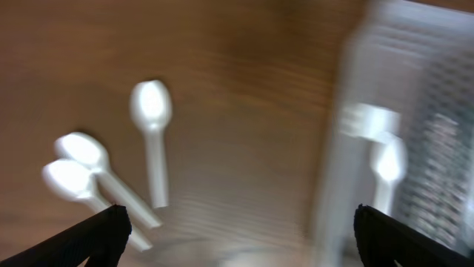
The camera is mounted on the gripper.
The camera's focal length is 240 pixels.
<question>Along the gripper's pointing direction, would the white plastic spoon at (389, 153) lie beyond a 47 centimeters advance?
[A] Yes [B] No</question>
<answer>B</answer>
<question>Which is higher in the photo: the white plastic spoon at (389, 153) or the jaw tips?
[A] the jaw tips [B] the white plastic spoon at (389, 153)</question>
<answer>B</answer>
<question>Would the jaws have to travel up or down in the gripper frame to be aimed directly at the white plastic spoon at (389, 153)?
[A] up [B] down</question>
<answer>B</answer>
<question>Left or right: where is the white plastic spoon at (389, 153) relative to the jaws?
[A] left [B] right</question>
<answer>B</answer>
